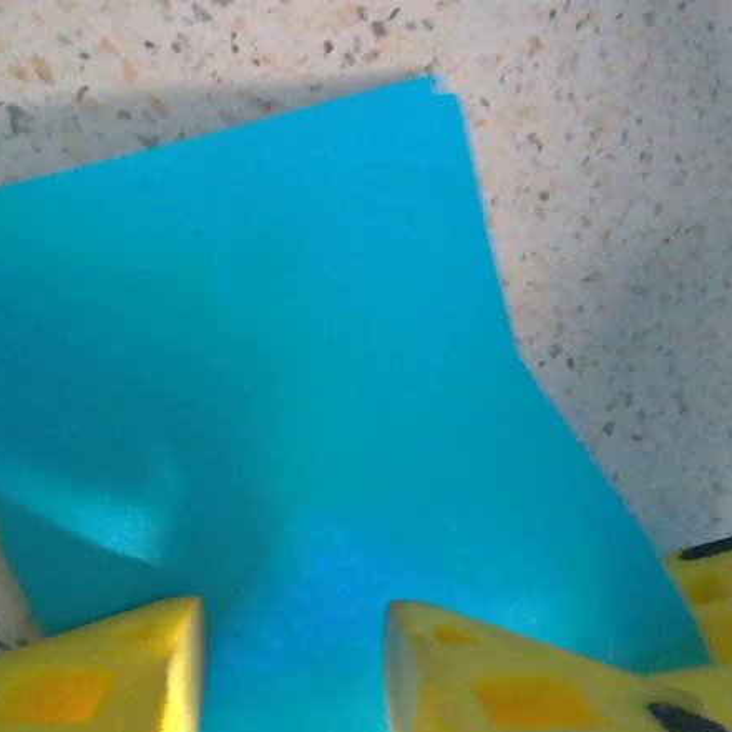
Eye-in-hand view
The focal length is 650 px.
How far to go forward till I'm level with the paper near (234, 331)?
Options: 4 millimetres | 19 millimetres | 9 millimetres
19 millimetres
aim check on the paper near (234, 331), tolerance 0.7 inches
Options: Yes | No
No
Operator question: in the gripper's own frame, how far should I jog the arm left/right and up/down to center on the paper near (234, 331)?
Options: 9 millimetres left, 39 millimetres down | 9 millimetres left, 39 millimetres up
9 millimetres left, 39 millimetres up
